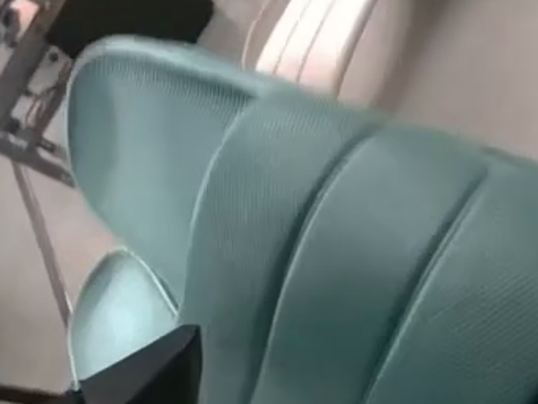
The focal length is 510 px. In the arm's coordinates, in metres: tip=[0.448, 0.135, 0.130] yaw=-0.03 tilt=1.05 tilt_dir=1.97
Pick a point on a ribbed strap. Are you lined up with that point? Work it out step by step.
Ribbed strap: pixel (414, 286)
Spot straight below the gripper: (337, 346)
Offset right in the image ≈ 0.024 m
Offset up in the image ≈ 0.002 m
Image right, in the arm's axes = (cos(yaw), sin(yaw)) = (cos(-0.03), sin(-0.03)) = (1.000, -0.030)
Image up, in the arm's axes = (-sin(yaw), cos(yaw)) = (0.030, 1.000)
Move = offset right × image right + offset up × image up = 0.024 × (1.000, -0.030) + 0.002 × (0.030, 1.000) = (0.024, 0.001) m
Goal = tip + move = (0.448, 0.135) + (0.024, 0.001) = (0.472, 0.136) m
Distance to move = √(0.024² + 0.001²) = 0.024 m
Lined up (within 0.02 m)? 0.024 ≥ 0.02, so no
